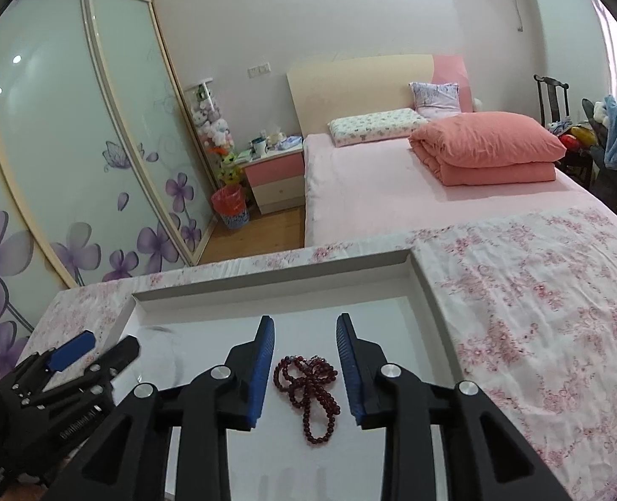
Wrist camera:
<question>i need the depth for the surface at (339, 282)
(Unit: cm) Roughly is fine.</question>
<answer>24</answer>
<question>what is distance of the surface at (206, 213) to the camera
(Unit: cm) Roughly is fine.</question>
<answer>201</answer>
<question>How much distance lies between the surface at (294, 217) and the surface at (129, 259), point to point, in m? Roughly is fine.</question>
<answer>1.15</answer>
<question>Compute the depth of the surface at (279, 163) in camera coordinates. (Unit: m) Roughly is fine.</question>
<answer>1.77</answer>
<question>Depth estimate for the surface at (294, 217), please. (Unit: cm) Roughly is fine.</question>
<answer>188</answer>
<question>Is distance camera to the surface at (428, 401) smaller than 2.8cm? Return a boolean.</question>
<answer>False</answer>
